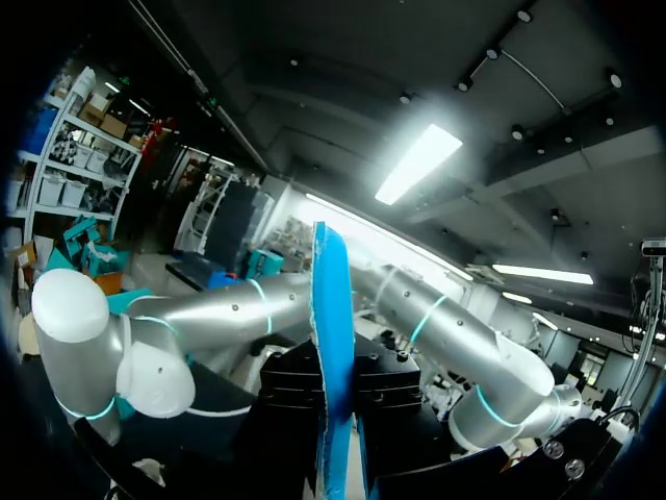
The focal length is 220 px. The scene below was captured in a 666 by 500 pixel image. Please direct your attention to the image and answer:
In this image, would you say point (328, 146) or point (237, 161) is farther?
point (237, 161)

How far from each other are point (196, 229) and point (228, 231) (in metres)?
2.82

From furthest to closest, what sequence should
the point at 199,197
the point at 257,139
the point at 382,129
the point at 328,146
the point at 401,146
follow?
1. the point at 328,146
2. the point at 257,139
3. the point at 199,197
4. the point at 401,146
5. the point at 382,129

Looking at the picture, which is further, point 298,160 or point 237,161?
point 298,160

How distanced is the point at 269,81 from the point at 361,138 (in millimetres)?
1944

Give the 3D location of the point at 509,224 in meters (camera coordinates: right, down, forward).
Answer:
(3.205, -0.649, 3.314)

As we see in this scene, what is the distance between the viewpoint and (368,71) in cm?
183.9

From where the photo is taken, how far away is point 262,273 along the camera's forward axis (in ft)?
6.34

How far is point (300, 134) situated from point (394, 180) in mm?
2916

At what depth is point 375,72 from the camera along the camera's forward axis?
5.991ft

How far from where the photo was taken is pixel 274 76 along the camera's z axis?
2218mm

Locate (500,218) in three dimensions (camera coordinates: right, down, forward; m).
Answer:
(2.984, -0.759, 3.356)

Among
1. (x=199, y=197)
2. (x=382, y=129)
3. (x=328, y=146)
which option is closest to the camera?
(x=382, y=129)

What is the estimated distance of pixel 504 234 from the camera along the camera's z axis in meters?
3.84

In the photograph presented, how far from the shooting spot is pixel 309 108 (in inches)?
124.40

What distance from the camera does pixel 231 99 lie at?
2.42 meters

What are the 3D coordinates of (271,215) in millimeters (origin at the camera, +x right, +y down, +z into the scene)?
(-2135, -1277, 6202)

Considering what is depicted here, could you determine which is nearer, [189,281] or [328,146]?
[189,281]

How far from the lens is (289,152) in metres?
5.65

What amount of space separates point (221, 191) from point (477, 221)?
5.33m

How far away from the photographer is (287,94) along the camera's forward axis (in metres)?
2.40

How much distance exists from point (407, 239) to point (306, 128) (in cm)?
398.5

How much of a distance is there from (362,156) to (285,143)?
2.25m
